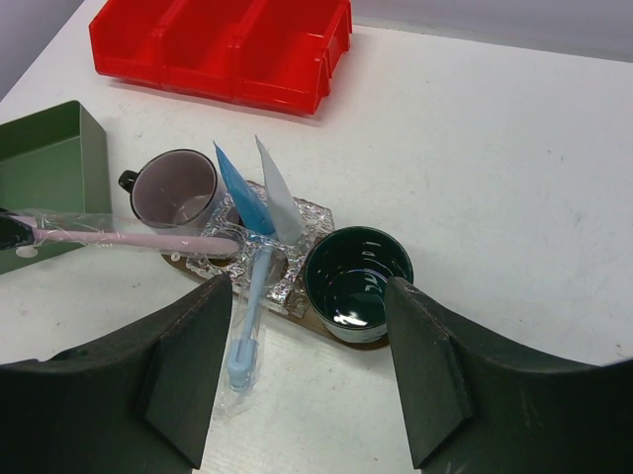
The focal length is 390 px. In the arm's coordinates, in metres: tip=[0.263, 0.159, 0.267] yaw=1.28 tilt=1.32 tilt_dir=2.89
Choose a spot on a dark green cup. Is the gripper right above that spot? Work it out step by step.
Dark green cup: at (350, 266)
Spot straight below the gripper: (352, 370)
Error right in the image ~ 0.005 m
Error up in the image ~ 0.090 m
Image right, in the arm's axes = (cos(yaw), sin(yaw)) = (cos(1.28), sin(1.28)) = (0.287, 0.958)
Image up, in the arm's axes = (-sin(yaw), cos(yaw)) = (-0.958, 0.287)
Move = error right * image right + error up * image up = 0.005 * (0.287, 0.958) + 0.090 * (-0.958, 0.287) = (-0.085, 0.031) m
New position = tip + move = (0.263, 0.159) + (-0.085, 0.031) = (0.178, 0.190) m
Length of the move = sqrt((-0.085)**2 + 0.031**2) = 0.090 m
Lined up (within 0.02 m)? 0.090 >= 0.02, so no
